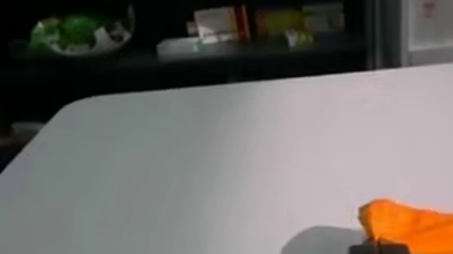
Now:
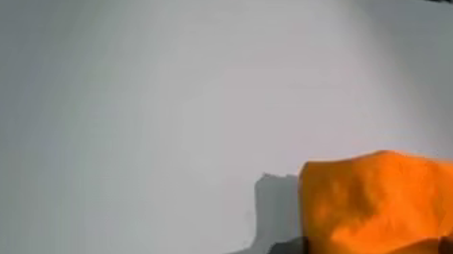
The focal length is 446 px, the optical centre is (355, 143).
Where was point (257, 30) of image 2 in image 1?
[404, 159]
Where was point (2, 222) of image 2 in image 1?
out of view
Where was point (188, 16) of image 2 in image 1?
[320, 158]
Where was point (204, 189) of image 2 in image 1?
out of view
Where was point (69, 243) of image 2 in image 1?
out of view
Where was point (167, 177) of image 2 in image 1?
out of view
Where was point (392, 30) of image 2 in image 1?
out of view
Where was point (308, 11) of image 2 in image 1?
out of view
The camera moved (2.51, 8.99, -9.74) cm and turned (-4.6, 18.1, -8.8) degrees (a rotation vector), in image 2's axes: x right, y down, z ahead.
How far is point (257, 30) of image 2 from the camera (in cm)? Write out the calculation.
Match in image 1: (404, 159)
Lens distortion: small
Corrected for the turn = (404, 159) rotated by (4.6, -18.1, 8.8) degrees = (262, 119)
Disparity in y = 119 - 30 = 89 px
Pixels from centre = 119 - 143 = -24 px
Depth = (focal length * move down - pixels from centre * move ahead) / disparity = (446 * 8.99 - (-24) * (-9.74)) / 89 = (4009.54 - 233.76) / 89 = 3775.78 / 89 = 42.4 cm
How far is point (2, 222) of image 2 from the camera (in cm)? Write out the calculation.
Match in image 1: out of view, so can't triangulate
Depth by eye: about 20.0 cm
